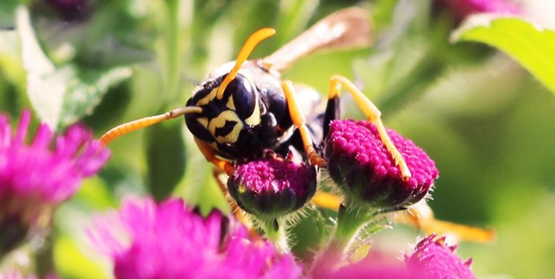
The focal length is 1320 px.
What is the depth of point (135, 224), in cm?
5.0
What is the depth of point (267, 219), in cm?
5.6
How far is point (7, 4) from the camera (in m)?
0.069
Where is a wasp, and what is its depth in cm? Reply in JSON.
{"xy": [284, 108], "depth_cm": 6.2}
